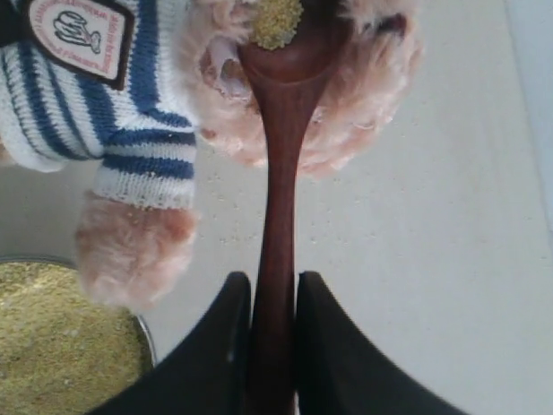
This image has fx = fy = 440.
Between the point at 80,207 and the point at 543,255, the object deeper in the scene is the point at 543,255.
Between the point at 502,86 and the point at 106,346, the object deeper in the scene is the point at 502,86.
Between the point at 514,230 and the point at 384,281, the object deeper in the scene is the point at 514,230.
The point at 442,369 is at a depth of 395 millimetres.
